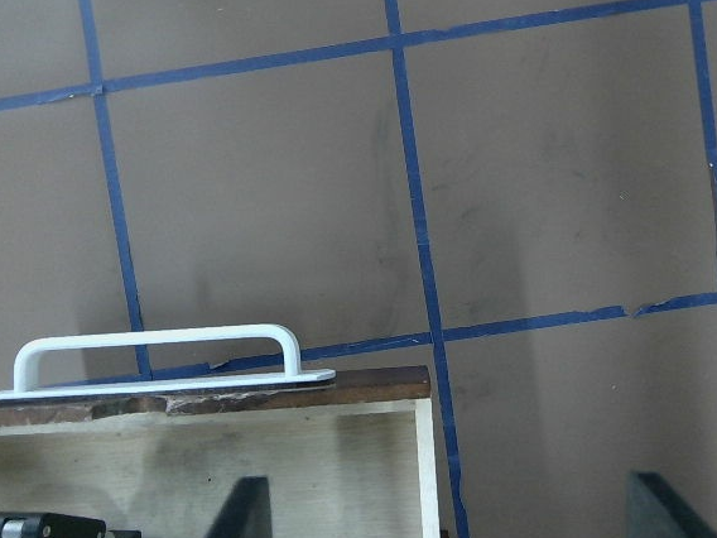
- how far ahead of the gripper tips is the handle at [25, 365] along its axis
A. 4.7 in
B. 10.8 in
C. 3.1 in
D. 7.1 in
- D
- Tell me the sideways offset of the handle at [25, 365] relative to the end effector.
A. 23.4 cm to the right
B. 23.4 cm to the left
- B
